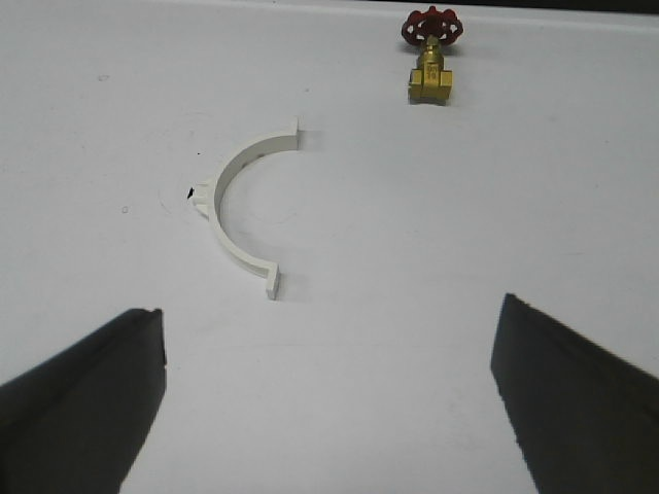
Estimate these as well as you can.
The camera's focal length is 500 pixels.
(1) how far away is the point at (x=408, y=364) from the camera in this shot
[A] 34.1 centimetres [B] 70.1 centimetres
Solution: [A]
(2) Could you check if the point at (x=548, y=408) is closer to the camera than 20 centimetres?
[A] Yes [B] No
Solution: [A]
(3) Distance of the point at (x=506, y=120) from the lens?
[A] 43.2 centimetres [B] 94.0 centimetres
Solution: [A]
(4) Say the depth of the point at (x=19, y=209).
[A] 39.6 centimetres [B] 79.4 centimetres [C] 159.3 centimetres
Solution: [A]
